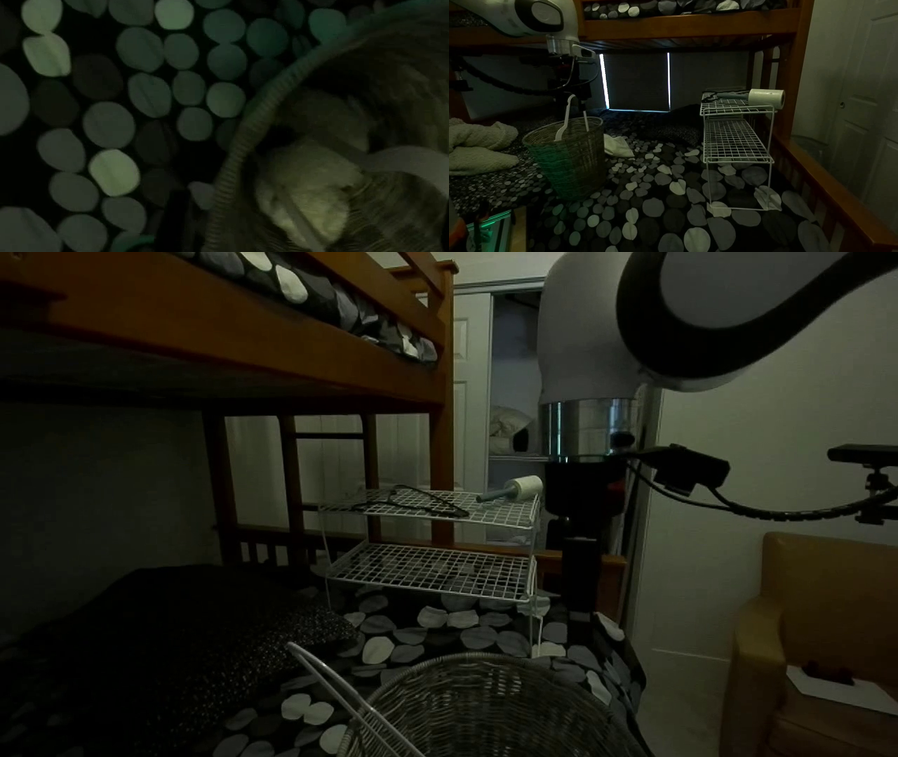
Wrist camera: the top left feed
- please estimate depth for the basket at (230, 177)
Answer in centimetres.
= 25.0
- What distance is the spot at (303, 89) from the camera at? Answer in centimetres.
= 48.7
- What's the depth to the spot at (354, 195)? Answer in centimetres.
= 55.5
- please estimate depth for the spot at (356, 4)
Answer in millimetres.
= 517
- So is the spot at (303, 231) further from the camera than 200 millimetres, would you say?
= Yep
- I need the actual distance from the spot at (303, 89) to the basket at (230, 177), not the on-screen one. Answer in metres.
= 0.257
